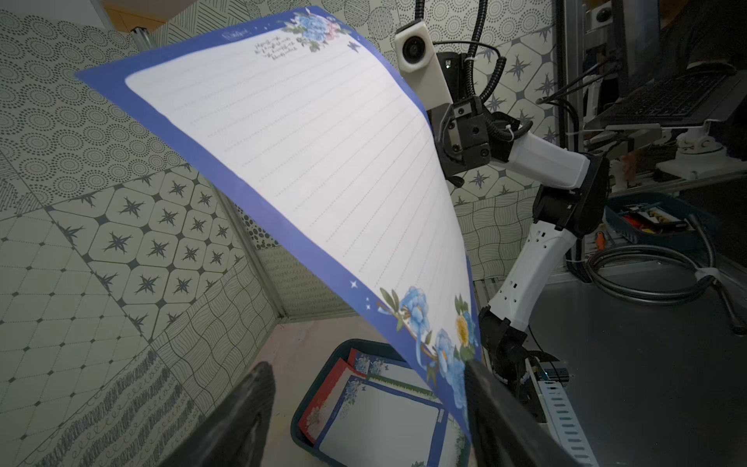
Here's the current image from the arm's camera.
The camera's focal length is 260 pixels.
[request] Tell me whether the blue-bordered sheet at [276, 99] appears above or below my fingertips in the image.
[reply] Above.
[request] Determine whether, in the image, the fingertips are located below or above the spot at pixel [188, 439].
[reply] Above.
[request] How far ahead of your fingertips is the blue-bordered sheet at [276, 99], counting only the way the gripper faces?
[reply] 7.1 cm.
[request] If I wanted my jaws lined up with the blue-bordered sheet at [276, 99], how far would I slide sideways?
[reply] 4.2 cm to the left.
